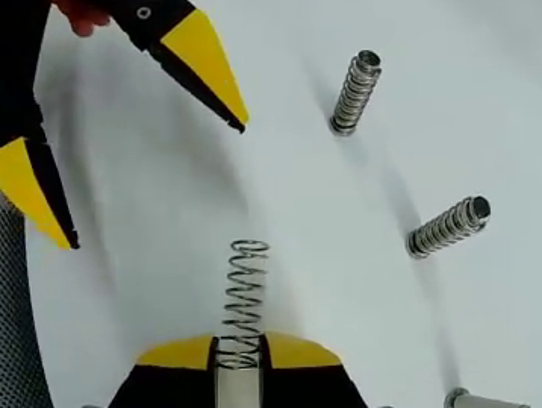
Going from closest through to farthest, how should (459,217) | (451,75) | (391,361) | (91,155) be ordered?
(459,217), (391,361), (91,155), (451,75)

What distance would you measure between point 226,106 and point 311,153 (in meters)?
0.07

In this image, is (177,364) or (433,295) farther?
(433,295)

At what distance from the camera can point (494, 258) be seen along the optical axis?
0.17 metres

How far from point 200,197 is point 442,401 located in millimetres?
180

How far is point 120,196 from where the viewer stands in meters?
0.17

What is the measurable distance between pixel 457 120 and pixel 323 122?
10.9 centimetres

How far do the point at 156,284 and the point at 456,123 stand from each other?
0.733 ft

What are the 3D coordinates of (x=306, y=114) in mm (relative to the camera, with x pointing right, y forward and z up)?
(23, 193, 55)

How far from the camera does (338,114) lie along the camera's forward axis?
0.591 ft

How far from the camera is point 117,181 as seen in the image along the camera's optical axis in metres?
0.17

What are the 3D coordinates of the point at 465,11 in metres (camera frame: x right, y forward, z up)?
(0.234, 0.270, 0.215)

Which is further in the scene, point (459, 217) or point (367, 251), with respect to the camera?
point (367, 251)

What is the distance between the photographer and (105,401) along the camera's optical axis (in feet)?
0.41

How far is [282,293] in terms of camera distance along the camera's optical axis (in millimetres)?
154

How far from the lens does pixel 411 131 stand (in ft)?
0.64

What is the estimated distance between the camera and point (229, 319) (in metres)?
0.15

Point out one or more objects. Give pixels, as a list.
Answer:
- loose spring (246, 295)
